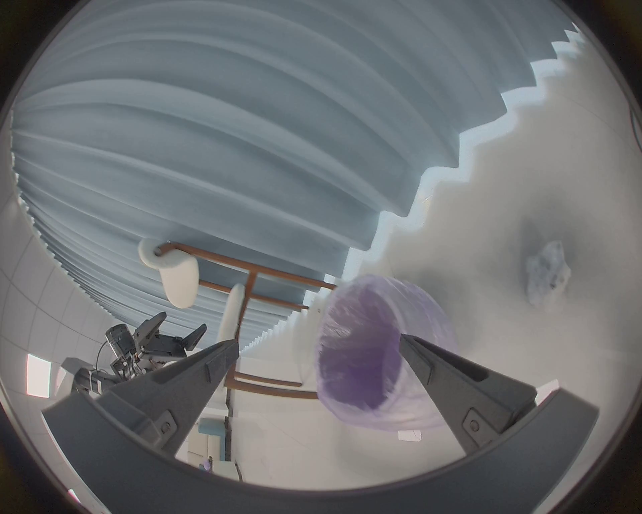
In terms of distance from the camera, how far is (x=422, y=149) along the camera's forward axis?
40.5cm

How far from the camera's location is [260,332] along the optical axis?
1491 millimetres

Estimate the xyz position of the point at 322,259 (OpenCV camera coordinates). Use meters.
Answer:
(0.008, 0.009, 0.717)

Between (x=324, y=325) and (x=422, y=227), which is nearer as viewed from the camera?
(x=324, y=325)

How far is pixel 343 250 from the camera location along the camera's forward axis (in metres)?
0.740

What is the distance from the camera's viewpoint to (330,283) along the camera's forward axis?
2.545 ft

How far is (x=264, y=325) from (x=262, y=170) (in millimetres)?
1192

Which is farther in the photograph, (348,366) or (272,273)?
(272,273)

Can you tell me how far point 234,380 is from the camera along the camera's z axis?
1.299 ft

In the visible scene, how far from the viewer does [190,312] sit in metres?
1.103

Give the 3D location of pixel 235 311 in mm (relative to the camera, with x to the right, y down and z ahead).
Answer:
(-261, 164, 485)

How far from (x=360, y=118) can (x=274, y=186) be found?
0.302 meters

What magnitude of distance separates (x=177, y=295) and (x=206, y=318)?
2.162 ft

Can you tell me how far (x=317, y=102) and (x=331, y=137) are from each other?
94 mm

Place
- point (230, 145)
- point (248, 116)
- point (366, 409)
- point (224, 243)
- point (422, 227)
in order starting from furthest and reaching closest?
point (224, 243) > point (422, 227) > point (230, 145) > point (248, 116) > point (366, 409)

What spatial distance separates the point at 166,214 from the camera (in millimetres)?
459

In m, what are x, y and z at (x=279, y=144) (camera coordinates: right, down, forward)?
(-0.101, -0.277, 0.375)

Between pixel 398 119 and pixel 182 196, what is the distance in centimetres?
68.7

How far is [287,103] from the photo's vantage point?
31.5cm

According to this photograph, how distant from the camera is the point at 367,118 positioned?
37.0 cm

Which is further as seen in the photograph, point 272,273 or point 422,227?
point 272,273

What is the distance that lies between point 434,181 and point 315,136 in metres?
0.411

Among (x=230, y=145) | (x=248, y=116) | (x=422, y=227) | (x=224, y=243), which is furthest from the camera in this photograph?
(x=224, y=243)
